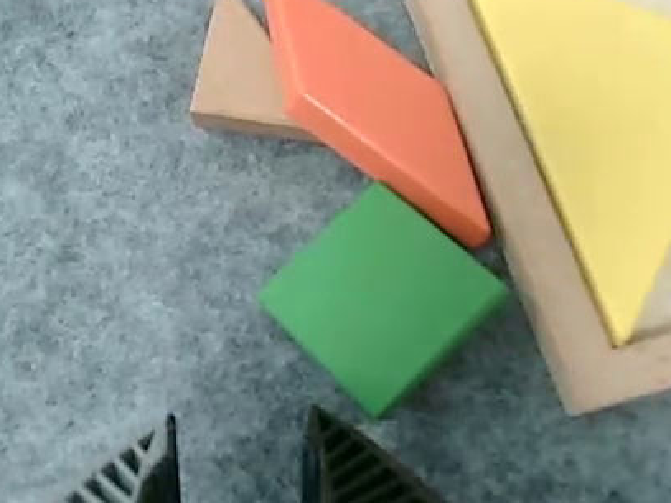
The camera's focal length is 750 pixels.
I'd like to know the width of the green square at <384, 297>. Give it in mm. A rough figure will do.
approximately 33 millimetres
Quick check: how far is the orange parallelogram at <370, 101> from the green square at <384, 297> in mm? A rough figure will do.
approximately 40 millimetres
